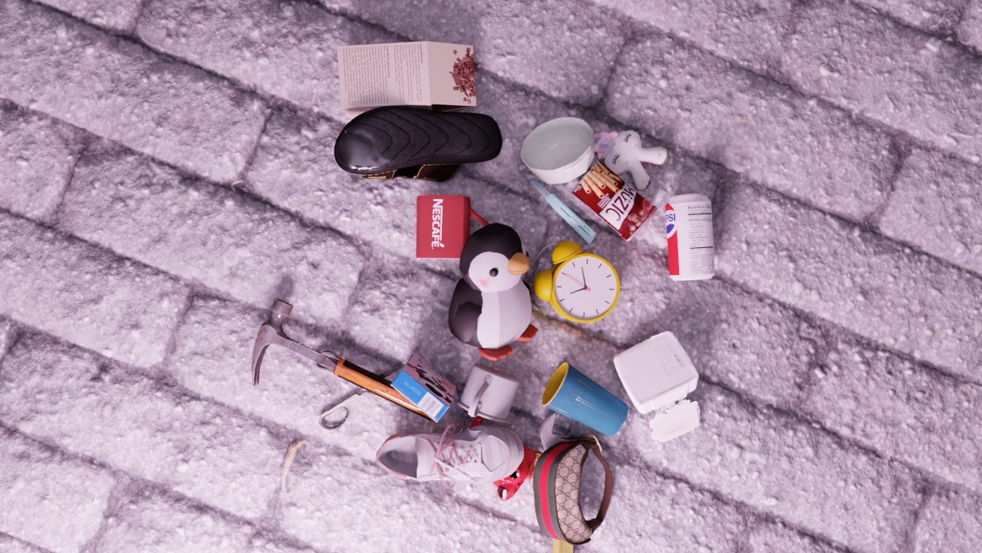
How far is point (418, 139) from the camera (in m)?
1.064
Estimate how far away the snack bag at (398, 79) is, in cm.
110.5
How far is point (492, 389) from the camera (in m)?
1.057
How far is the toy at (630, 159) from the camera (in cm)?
112.5
